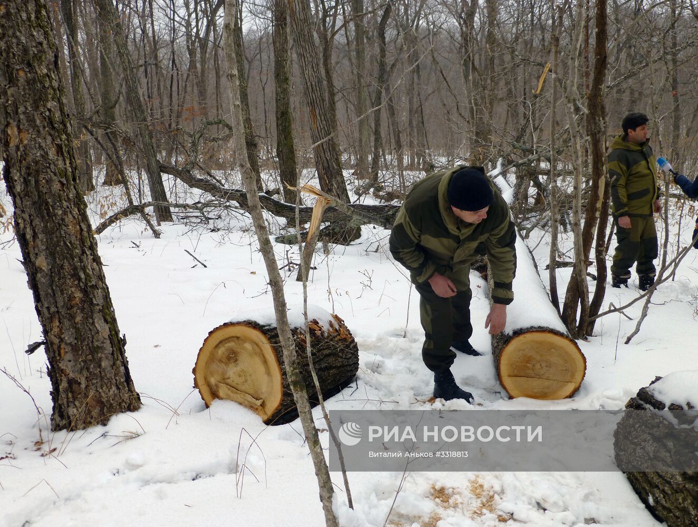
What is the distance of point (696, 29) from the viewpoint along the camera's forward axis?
5508 mm

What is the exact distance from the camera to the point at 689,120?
14.1 m

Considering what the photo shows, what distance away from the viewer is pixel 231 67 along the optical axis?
3.48 ft

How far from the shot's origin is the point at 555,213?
115 inches

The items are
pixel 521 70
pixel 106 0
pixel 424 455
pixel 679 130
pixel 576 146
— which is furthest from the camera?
pixel 521 70

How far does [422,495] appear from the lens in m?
1.84

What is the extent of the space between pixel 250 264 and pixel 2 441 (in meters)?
3.84

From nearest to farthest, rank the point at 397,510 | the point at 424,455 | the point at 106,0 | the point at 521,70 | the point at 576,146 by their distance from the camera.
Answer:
the point at 397,510, the point at 424,455, the point at 576,146, the point at 106,0, the point at 521,70

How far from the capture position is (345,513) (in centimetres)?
165

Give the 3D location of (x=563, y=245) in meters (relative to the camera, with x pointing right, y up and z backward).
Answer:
(3.30, 0.28, -6.59)

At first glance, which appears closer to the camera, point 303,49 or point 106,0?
point 303,49

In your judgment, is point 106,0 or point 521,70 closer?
point 106,0

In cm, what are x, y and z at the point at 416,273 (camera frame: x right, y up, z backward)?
(42, -6, -266)

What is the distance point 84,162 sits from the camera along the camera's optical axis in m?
9.51

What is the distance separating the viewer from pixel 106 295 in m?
2.19

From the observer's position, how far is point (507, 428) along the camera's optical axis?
7.61 feet

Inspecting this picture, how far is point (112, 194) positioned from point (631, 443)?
31.8 feet

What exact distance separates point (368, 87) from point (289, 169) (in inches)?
393

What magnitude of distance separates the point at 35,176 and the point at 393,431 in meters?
2.13

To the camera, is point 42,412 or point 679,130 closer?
point 42,412

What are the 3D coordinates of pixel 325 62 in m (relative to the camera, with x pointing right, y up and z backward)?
(-0.48, 4.05, -8.64)

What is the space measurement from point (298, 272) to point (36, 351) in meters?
2.60

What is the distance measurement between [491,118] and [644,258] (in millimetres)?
4680
